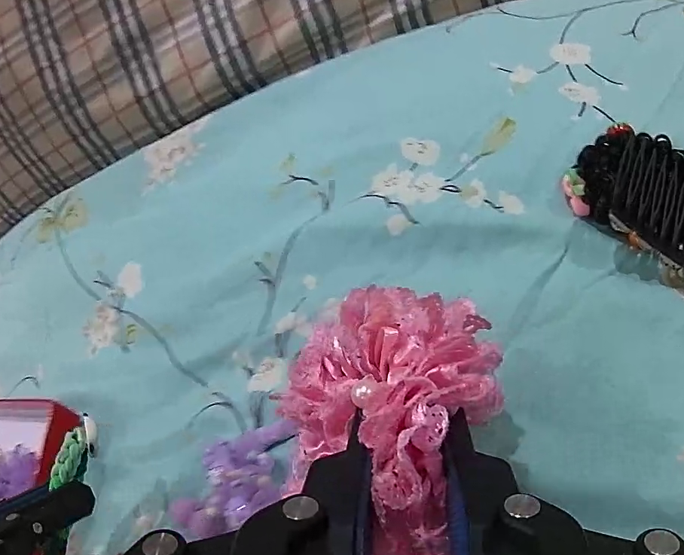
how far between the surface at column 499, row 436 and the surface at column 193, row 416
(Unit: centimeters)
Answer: approx. 17.1 centimeters
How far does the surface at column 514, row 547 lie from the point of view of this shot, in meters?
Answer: approx. 0.065 meters
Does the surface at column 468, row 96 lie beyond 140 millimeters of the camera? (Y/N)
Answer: Y
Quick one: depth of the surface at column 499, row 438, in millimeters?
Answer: approx. 147 millimeters
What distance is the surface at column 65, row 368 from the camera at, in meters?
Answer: approx. 0.320 meters
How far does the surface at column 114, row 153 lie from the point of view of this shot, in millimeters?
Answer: approx. 398 millimeters
